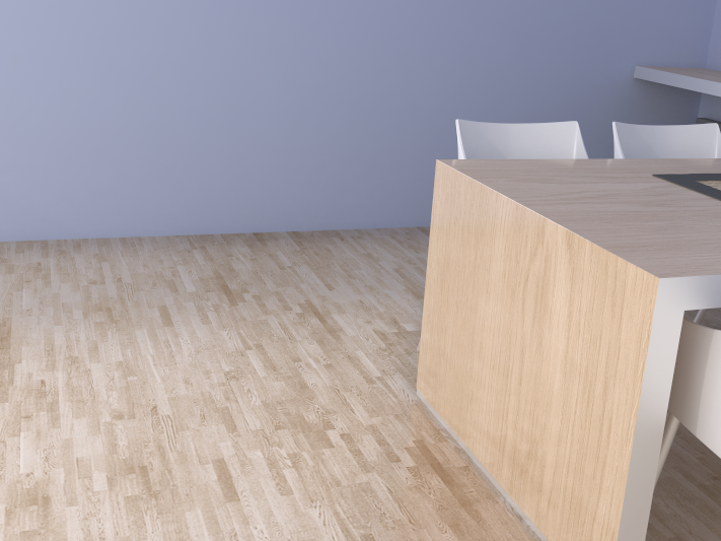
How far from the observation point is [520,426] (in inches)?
83.2

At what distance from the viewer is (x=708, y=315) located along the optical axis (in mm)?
3515

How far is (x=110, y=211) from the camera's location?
13.0ft

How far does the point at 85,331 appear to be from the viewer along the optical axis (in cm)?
302

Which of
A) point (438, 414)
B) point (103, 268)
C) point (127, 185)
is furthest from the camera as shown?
point (127, 185)

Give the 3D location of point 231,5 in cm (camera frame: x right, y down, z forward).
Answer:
(-55, -113, 383)

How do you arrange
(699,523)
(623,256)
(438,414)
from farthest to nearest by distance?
(438,414) → (699,523) → (623,256)

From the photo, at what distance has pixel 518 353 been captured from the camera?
6.90ft

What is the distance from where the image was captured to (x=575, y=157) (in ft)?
9.43

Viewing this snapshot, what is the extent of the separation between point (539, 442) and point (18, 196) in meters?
2.64

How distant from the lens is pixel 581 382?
6.09ft

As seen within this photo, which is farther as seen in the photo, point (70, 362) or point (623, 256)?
point (70, 362)

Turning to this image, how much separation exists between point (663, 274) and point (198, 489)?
1.20 meters

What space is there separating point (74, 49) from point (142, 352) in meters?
1.49

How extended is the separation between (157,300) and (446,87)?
1.79 m

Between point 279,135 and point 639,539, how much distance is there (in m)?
2.72

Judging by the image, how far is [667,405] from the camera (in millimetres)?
1701

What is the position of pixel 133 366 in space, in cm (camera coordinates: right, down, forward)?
(-69, 29, 279)

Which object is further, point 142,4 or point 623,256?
point 142,4

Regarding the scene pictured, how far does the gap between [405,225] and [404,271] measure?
0.68 meters

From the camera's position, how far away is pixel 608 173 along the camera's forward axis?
2.47 metres

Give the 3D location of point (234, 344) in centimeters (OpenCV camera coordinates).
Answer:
(-41, 24, 299)

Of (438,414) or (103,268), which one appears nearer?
(438,414)
